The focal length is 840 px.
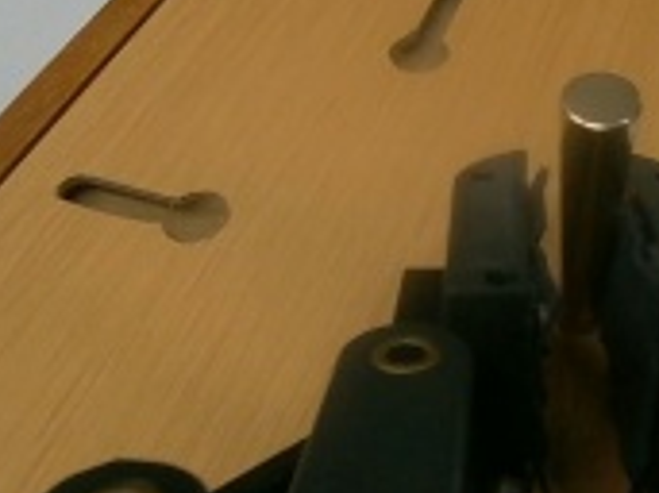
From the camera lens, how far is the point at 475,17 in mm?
147

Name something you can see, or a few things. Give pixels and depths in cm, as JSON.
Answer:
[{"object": "short metal pin", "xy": [599, 136], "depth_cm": 7.5}]

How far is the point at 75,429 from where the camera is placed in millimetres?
111

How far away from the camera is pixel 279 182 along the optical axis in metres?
0.130

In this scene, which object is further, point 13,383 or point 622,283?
point 13,383

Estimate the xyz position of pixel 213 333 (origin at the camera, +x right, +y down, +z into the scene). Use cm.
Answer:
(-1.4, 1.1, 11.6)

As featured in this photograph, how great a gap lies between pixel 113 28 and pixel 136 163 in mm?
35

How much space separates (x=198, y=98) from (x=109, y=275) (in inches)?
1.40

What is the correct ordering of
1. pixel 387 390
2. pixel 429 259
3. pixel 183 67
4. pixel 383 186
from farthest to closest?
1. pixel 183 67
2. pixel 383 186
3. pixel 429 259
4. pixel 387 390

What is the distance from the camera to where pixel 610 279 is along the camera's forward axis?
0.082 meters

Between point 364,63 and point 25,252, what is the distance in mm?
60

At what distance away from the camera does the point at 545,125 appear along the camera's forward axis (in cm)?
12.7

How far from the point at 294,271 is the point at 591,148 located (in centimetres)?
5.4

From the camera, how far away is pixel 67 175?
138 millimetres

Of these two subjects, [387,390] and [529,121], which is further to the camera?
[529,121]

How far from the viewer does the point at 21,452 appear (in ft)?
0.361

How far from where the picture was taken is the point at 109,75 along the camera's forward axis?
0.495 feet

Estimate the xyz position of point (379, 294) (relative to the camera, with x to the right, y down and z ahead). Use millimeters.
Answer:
(7, 6, 111)
